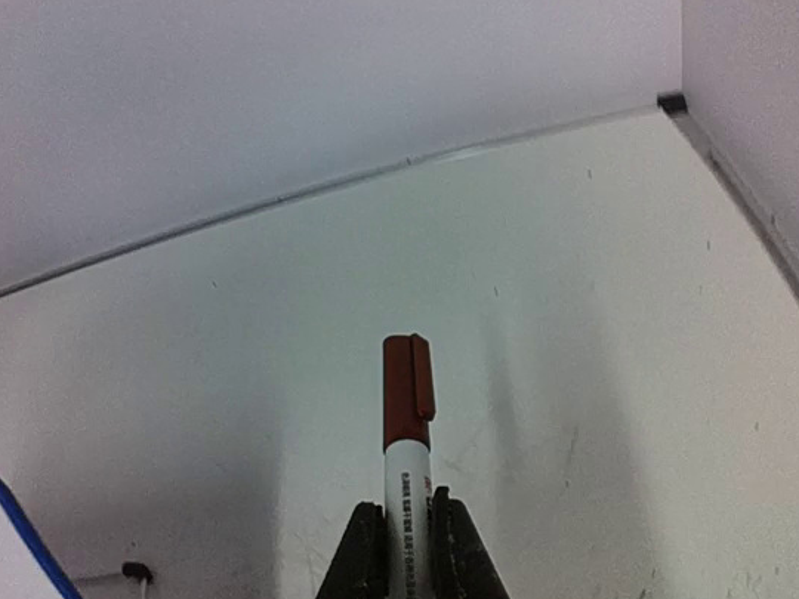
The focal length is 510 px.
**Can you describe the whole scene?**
A gripper with black fingers holds a white marker with a brownish-red cap above a pale, lightly marked surface. Plain light walls rise behind and to the right, with a trim strip where they meet the surface. Part of something with a blue edge and a small black piece show at the lower left.

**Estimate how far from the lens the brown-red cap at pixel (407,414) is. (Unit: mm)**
115 millimetres

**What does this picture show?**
It shows a capped marker held between black gripper fingers over a pale surface bordered by light walls.

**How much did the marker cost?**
The photo can't show what the marker cost.

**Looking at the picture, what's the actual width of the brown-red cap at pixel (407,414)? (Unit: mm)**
12 millimetres

